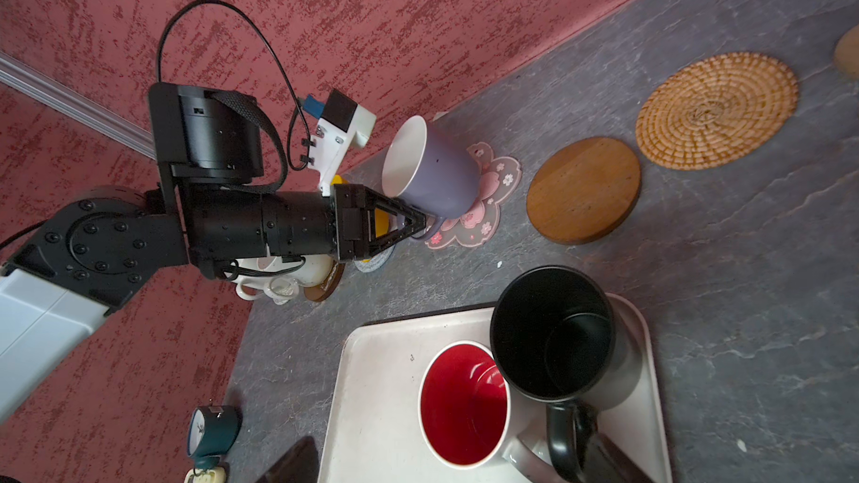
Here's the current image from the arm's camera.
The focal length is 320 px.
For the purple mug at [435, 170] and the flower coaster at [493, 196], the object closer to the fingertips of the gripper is the purple mug.
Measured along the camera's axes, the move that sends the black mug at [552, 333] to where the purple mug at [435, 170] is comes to 10.7 centimetres to the left, 15.0 centimetres up and 4.5 centimetres forward.
